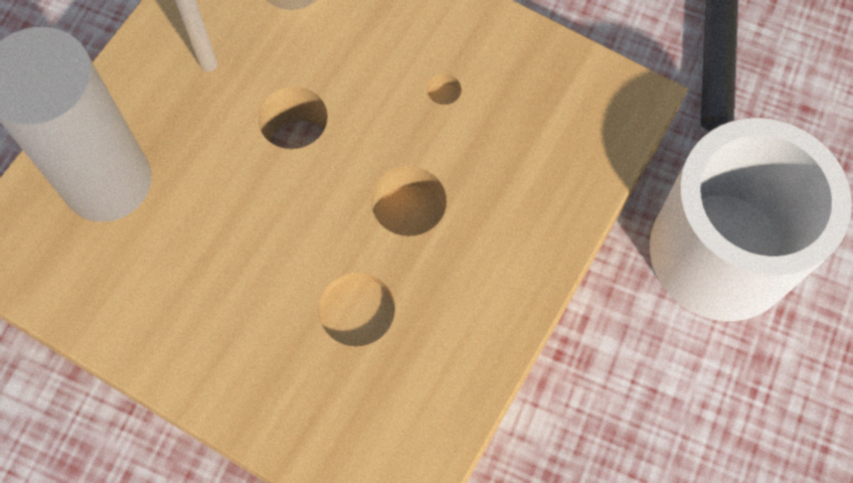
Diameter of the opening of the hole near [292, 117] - 0.019 meters
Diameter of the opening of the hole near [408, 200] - 0.020 meters
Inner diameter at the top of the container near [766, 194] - 0.033 meters
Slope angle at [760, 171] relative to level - 89°
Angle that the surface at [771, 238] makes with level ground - 0°
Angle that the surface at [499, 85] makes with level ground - 0°
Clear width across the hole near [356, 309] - 0.020 meters
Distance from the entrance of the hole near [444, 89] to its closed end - 0.006 meters
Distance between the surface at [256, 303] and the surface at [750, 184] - 0.140 meters
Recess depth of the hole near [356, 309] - 0.005 meters
